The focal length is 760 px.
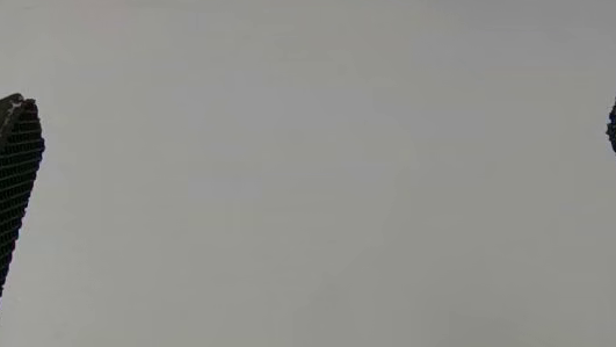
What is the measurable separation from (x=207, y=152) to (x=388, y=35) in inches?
5.31

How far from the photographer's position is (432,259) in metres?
0.290

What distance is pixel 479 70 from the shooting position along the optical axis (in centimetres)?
38.9

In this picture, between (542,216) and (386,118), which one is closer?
(542,216)

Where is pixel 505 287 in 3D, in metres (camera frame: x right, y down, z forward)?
(0.071, 0.041, 0.281)

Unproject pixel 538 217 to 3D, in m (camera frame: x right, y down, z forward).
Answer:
(0.092, 0.017, 0.308)

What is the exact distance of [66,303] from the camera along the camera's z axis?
0.900ft

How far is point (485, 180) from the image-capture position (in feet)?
1.067

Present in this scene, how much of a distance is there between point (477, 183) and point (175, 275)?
0.433 ft

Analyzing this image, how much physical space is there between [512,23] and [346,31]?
92 mm

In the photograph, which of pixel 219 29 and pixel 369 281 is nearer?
pixel 369 281

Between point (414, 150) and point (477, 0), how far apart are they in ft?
0.484

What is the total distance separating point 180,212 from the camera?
0.311 m

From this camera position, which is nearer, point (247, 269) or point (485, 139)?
point (247, 269)

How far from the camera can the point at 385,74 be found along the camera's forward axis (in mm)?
386

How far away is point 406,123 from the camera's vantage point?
13.99 inches

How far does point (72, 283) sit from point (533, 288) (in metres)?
0.170

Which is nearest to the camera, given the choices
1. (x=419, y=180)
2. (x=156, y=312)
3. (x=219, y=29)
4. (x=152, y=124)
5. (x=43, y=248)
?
(x=156, y=312)

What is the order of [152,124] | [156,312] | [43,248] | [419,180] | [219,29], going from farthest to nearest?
1. [219,29]
2. [152,124]
3. [419,180]
4. [43,248]
5. [156,312]

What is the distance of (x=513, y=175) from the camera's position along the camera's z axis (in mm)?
328

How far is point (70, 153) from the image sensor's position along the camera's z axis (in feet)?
1.115

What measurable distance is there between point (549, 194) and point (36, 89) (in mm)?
250

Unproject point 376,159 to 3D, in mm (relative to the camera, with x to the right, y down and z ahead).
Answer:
(30, -6, 336)
